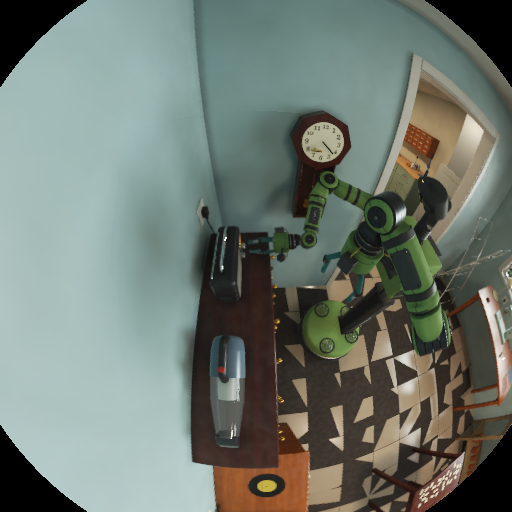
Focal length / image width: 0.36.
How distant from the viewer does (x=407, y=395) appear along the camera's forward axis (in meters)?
1.057

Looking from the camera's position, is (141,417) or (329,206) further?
(329,206)

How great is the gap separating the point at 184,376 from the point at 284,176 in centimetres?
98.4

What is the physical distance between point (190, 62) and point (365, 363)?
2402 mm

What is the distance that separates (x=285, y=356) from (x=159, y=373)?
1.428 meters

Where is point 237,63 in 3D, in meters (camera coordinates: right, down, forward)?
(-0.074, -0.768, 0.446)

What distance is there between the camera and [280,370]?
141.4 centimetres

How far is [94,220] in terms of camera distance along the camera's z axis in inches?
7.20

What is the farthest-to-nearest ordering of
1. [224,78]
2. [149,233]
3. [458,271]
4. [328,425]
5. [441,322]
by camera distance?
1. [458,271]
2. [328,425]
3. [224,78]
4. [149,233]
5. [441,322]

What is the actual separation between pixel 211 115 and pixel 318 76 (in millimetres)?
502

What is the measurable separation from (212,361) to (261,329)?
20.8 cm

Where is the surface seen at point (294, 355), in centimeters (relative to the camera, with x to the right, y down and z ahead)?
(35.1, 90.8, 149.3)

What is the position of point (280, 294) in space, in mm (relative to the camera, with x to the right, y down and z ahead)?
(254, 399, 1876)

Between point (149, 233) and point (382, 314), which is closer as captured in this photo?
point (149, 233)

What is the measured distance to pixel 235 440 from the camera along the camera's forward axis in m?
0.320

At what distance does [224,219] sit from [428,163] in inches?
141.94

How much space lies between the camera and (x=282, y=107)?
0.615m

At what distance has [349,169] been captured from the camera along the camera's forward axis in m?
0.850

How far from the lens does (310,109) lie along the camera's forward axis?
613 mm

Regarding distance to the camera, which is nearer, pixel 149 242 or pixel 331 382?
pixel 149 242

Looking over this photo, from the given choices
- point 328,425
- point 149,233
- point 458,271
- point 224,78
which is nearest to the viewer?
point 149,233

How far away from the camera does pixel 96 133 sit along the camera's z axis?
0.149 m

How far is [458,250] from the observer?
4.717 ft
